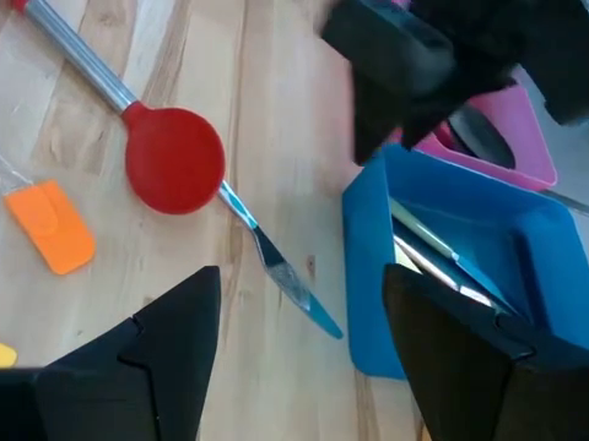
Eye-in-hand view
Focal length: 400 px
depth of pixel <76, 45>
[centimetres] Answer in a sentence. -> Measured from the camera, pixel <76, 45> is 28.6cm away.
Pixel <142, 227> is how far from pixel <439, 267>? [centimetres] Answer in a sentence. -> Going straight from pixel <439, 267> to pixel <142, 227> covers 27.8cm.
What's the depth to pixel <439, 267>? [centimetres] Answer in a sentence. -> Pixel <439, 267> sits 39.6cm from the camera.
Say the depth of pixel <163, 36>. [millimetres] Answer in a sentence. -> Pixel <163, 36> is at a depth of 349mm.
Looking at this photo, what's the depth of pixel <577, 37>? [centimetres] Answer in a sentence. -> From where the picture was taken, pixel <577, 37> is about 18.5cm away.
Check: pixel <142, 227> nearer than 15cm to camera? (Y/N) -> N.
